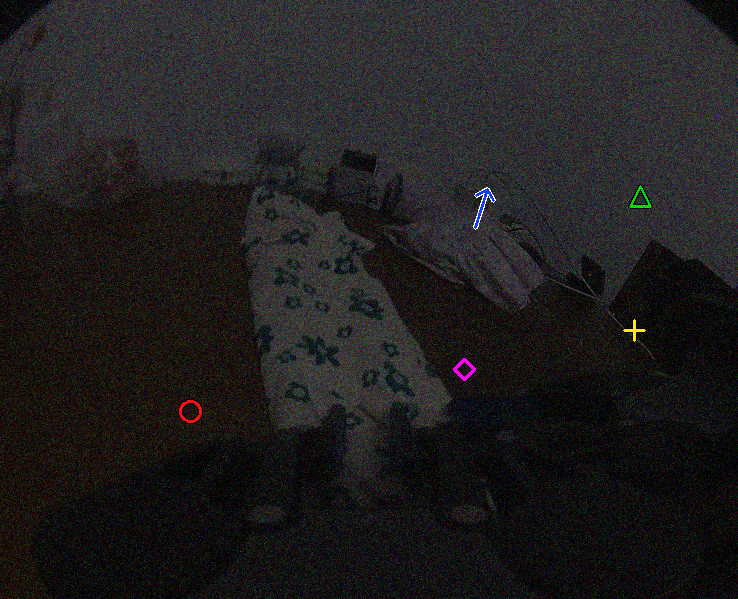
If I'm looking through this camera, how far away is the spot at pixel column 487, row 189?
around 732 millimeters
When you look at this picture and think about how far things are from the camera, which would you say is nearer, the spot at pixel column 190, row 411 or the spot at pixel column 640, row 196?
the spot at pixel column 190, row 411
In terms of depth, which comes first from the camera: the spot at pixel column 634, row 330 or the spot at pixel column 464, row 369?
the spot at pixel column 464, row 369
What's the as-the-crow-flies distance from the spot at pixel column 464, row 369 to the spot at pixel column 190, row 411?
around 210 millimeters
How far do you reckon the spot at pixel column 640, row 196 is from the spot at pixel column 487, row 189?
around 715 millimeters
